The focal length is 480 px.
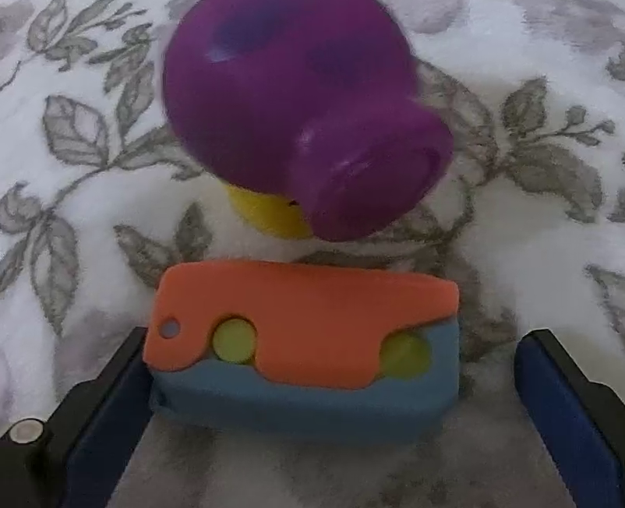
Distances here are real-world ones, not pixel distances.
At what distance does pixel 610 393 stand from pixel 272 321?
0.07m

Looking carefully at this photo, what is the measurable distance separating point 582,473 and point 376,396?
45 millimetres

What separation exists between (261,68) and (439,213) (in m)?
0.07

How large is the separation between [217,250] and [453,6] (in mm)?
141

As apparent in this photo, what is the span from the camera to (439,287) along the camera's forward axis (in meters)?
0.10

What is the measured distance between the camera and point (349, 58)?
0.09m

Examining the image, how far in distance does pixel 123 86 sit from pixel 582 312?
182 millimetres

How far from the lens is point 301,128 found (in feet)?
0.28

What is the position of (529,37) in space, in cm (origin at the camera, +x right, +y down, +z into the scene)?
(8.9, -8.7, 16.7)

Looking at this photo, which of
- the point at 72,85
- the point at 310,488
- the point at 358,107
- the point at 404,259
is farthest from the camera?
the point at 72,85

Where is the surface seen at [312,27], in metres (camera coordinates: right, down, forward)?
(0.000, -0.044, 0.087)

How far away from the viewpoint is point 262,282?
108mm

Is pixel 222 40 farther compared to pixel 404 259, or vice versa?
pixel 404 259

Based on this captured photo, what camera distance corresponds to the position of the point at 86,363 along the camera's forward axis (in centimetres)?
12.4

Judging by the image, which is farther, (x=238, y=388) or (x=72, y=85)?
(x=72, y=85)

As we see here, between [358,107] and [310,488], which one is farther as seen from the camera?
[310,488]

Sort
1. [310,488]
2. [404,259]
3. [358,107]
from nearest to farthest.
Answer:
[358,107]
[310,488]
[404,259]

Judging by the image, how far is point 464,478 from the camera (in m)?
0.10

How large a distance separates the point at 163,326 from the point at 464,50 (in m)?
0.14

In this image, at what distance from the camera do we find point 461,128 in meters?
0.15

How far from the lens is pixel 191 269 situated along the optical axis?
0.366ft

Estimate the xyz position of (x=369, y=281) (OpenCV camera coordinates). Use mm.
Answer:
(13, 6, 106)

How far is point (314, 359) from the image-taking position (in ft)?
0.33
